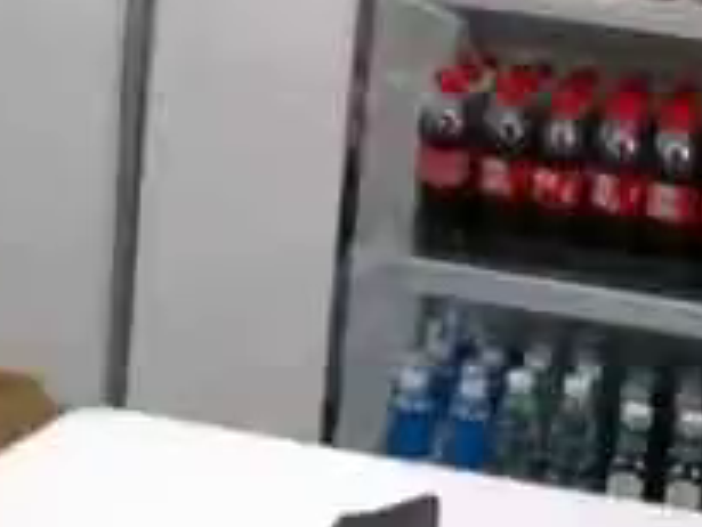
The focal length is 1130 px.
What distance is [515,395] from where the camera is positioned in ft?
4.615

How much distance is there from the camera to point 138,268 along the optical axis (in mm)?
2288

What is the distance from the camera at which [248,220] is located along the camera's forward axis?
220.8cm

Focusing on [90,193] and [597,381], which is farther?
[90,193]

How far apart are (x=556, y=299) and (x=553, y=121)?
22.0 centimetres

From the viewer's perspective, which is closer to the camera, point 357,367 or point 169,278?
point 357,367

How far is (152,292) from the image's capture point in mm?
2290

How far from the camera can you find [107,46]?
2.223m

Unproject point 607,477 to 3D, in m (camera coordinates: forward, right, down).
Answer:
(1.414, 0.325, 0.274)

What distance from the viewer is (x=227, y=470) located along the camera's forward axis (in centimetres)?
64.9

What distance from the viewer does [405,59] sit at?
1427 mm

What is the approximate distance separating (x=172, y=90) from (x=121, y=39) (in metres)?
0.129

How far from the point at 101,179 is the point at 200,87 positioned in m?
0.264

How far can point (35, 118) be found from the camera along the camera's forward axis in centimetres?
229.1

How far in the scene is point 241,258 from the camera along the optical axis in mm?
2225

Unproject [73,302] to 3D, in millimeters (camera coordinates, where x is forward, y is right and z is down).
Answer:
(2335, -512, 74)

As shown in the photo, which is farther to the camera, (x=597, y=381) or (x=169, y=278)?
(x=169, y=278)

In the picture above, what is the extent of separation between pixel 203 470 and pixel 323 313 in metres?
1.553

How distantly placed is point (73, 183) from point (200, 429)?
1667 mm

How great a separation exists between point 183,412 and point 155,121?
0.561m

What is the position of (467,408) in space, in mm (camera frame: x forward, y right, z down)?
(1443, 150, 184)
